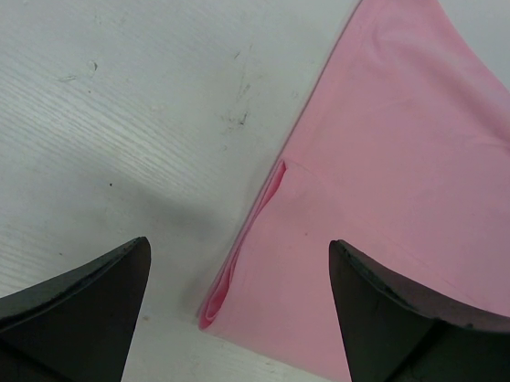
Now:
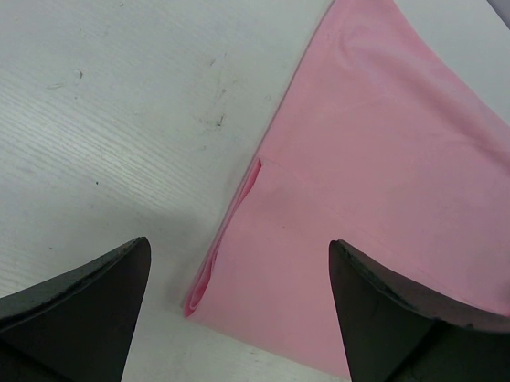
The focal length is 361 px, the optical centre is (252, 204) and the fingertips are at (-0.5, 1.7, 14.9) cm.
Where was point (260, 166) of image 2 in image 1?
[284, 169]
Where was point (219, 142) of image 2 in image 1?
[242, 142]
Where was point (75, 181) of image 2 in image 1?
[87, 182]
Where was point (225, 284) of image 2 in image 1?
[243, 294]
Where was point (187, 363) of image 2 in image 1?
[201, 374]
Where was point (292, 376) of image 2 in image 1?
out of view
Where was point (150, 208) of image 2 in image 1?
[166, 213]
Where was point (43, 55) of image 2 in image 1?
[55, 44]
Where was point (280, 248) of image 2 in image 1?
[301, 256]
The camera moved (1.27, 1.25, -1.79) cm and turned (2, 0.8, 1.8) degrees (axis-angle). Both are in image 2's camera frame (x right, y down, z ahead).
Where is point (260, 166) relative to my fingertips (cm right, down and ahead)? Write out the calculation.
In image 1: (284, 169)
Lens distortion: small
Corrected for the turn = (284, 169) rotated by (-2, -0.8, -1.8) degrees = (278, 181)
Shift in x = 278 - 260 = 18 px
Pixels from centre = 278 - 252 = 26 px
Depth = (focal length · move right - pixels from centre · move ahead) / shift = (361 · 1.27 - 26 · (-1.79)) / 18 = (458.47 - (-46.54)) / 18 = 505.01 / 18 = 28.1 cm
Right of the camera = (x - centre x) · depth / focal length = (260 - 252) · 28.1 / 361 = 0.6 cm
Down from the camera = (y - centre y) · depth / focal length = (166 - 204) · 28.1 / 361 = -3.0 cm
Offset = (right, down, depth) - fingertips = (0.6, -3.0, 28.1) - (-0.5, 1.7, 14.9) = (1.1, -4.7, 13.2) cm
Between the fingers? no
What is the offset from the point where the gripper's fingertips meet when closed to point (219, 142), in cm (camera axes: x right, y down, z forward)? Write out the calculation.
In image 1: (242, 142)
Lens distortion: small
Corrected for the turn = (242, 142) rotated by (-2, -0.8, -1.8) degrees = (235, 155)
Shift in x = 235 - 219 = 16 px
Pixels from centre = 235 - 252 = -17 px
Depth = (focal length · move right - pixels from centre · move ahead) / shift = (361 · 1.27 - (-17) · (-1.79)) / 16 = (458.47 - 30.43) / 16 = 428.04 / 16 = 26.8 cm
Right of the camera = (x - centre x) · depth / focal length = (219 - 252) · 26.8 / 361 = -2.4 cm
Down from the camera = (y - centre y) · depth / focal length = (142 - 204) · 26.8 / 361 = -4.6 cm
Offset = (right, down, depth) - fingertips = (-2.4, -4.6, 26.8) - (-0.5, 1.7, 14.9) = (-1.9, -6.3, 11.9) cm
Between the fingers? no
